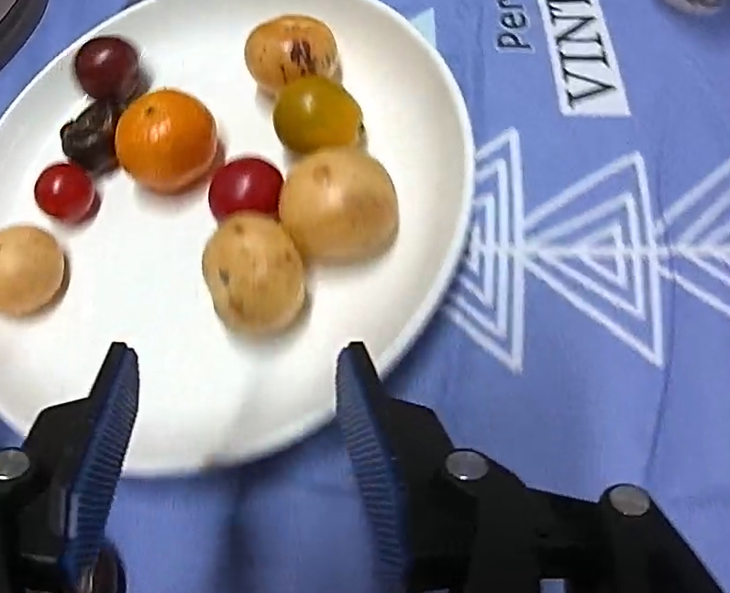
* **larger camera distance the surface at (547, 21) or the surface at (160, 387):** The surface at (547, 21).
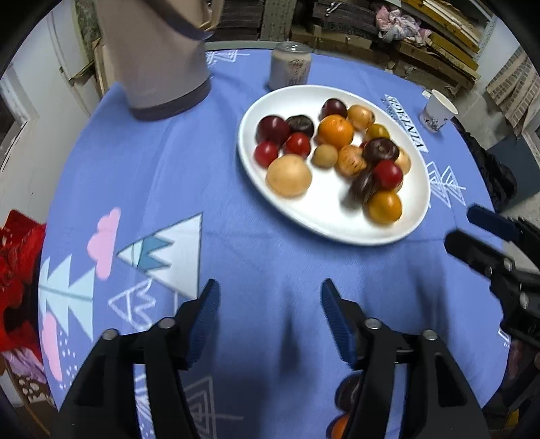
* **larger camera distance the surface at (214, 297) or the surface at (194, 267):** The surface at (194, 267).
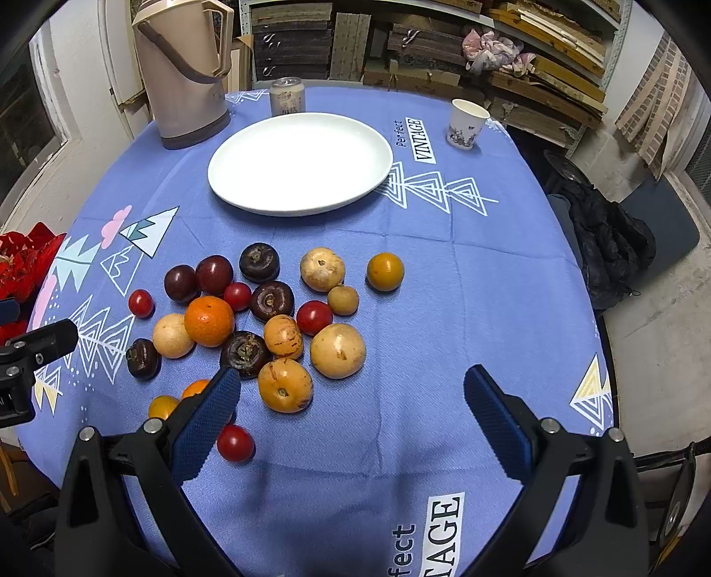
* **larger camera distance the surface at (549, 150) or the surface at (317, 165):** The surface at (549, 150).
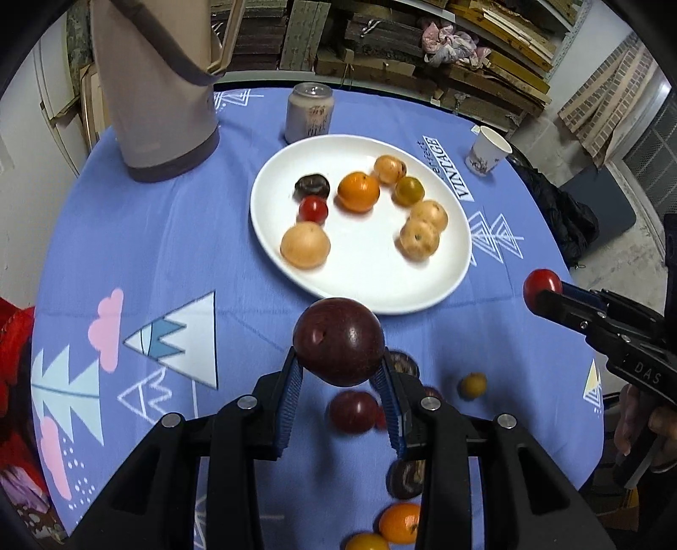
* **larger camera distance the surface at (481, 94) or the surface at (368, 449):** The surface at (481, 94).
